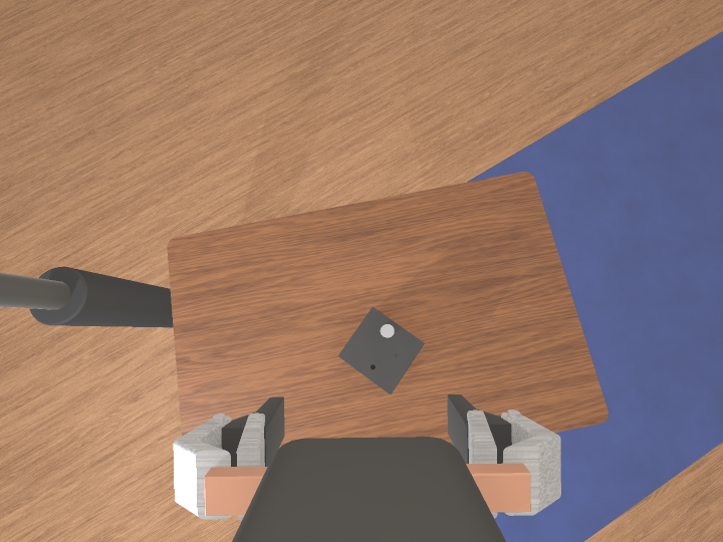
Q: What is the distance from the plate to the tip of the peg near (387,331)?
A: 2.1 cm
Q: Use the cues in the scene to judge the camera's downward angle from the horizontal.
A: 79 deg
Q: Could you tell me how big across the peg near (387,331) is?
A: 1.6 cm
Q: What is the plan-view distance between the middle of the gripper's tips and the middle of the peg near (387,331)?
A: 4.8 cm
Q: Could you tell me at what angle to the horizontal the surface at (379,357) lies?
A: 0 deg
